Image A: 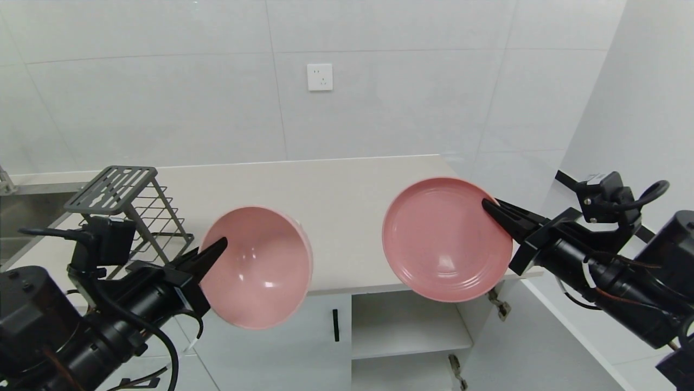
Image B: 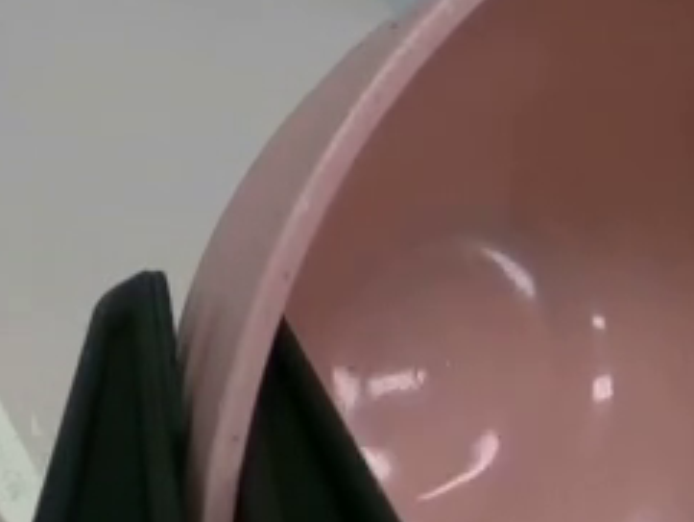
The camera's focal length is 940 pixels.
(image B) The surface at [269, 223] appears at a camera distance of 10.2 cm.
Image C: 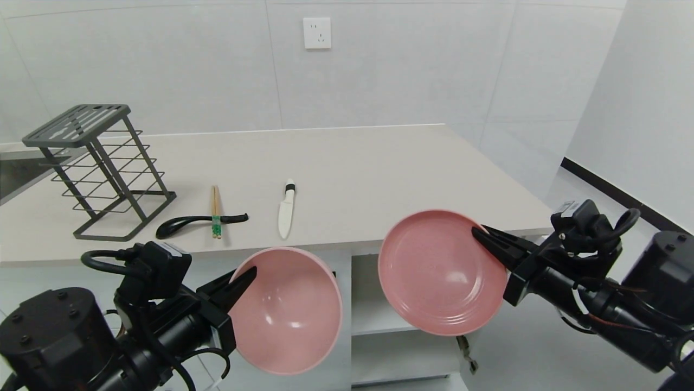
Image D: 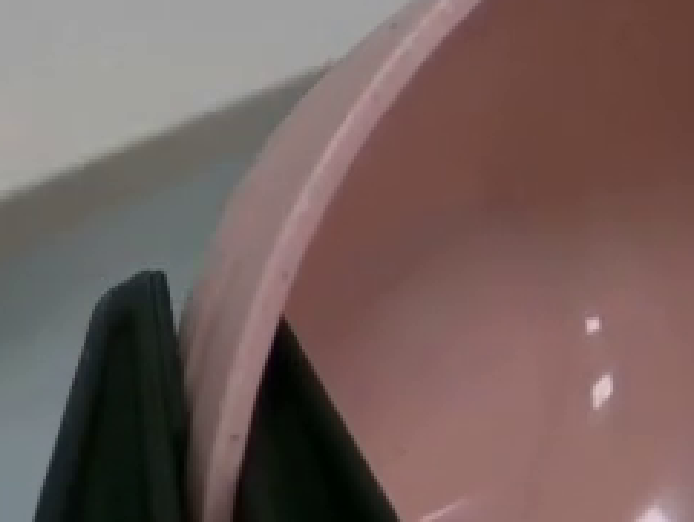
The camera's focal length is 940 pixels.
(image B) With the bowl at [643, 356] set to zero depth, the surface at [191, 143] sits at 43.7 cm.
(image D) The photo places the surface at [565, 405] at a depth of 18.4 cm.
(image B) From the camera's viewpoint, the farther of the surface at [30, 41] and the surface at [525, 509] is the surface at [30, 41].
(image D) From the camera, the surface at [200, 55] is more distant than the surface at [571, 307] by 11.7 cm.
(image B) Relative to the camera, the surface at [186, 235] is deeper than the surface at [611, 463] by 35.5 cm.
